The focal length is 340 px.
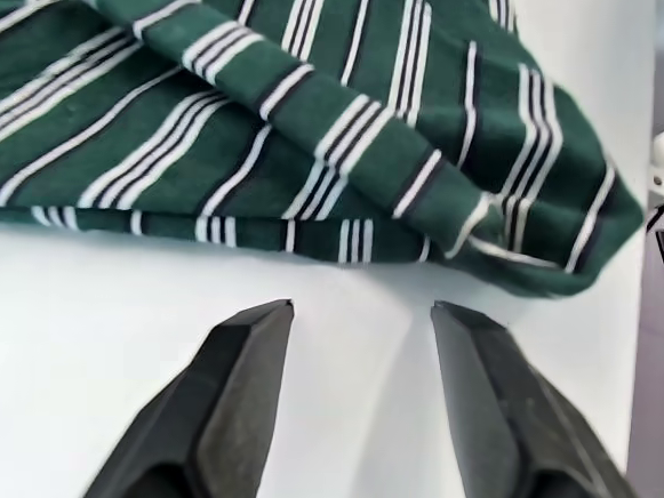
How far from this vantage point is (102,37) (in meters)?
0.128

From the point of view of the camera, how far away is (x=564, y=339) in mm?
110

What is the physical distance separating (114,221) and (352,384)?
0.295 ft

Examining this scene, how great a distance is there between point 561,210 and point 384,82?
0.245 feet

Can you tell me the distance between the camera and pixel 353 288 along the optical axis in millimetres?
115

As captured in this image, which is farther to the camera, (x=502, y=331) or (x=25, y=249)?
(x=25, y=249)

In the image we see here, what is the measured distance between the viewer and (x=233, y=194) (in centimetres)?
11.5

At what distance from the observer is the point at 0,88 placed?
0.118 m

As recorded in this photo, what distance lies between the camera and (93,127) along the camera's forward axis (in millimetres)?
119

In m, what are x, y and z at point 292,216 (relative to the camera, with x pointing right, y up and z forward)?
(-0.013, 0.010, 0.115)

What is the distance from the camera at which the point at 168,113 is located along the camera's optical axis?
0.403 ft

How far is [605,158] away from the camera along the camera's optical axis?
0.380 feet

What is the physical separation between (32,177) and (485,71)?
0.153 meters

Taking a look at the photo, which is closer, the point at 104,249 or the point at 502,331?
the point at 502,331

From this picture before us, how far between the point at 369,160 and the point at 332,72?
1.89 inches

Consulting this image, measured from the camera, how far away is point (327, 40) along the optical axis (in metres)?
0.134

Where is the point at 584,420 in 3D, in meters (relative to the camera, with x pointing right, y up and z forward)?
(0.044, -0.030, 0.056)

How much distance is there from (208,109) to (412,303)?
95mm

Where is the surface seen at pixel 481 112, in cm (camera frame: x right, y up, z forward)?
(5.1, 4.6, 11.8)

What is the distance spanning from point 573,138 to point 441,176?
0.052 meters

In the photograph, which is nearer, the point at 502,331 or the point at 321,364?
the point at 502,331
